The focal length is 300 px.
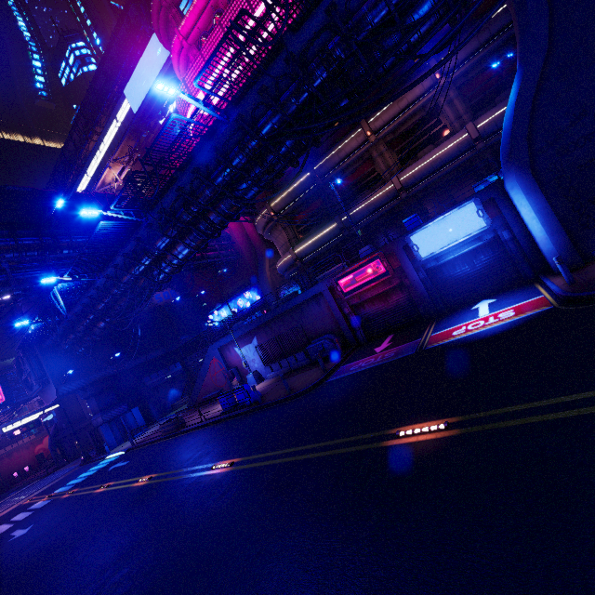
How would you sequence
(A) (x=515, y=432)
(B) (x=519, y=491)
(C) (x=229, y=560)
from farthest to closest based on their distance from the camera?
(C) (x=229, y=560), (A) (x=515, y=432), (B) (x=519, y=491)

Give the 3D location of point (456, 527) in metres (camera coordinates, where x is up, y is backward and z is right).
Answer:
(-3.13, -4.05, 2.16)

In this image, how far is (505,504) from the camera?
13.2 feet

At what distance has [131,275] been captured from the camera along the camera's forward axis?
21.1 meters

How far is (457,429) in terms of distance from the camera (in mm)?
6078

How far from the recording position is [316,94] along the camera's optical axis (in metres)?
12.2

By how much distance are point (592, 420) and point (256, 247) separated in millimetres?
38461

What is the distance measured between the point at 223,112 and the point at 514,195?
41.8 feet

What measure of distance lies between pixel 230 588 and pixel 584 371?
301 inches

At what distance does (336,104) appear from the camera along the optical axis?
12.7 m

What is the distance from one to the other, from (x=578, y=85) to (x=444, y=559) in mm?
15569

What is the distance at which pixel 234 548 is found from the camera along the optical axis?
19.6ft

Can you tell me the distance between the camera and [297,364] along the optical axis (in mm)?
21734

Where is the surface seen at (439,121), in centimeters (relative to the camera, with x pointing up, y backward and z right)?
(1182, -1995, 951)

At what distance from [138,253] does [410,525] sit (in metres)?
21.2

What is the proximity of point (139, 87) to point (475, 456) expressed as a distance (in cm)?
5396

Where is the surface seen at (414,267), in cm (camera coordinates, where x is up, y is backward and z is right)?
(170, -1677, 658)

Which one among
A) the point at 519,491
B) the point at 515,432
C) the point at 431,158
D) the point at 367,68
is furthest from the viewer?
the point at 431,158

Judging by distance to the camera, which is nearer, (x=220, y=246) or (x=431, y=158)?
(x=431, y=158)

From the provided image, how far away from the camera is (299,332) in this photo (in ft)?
69.7

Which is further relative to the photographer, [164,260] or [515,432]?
[164,260]

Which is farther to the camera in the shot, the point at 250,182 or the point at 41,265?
the point at 41,265

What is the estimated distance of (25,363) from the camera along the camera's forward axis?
1187 inches
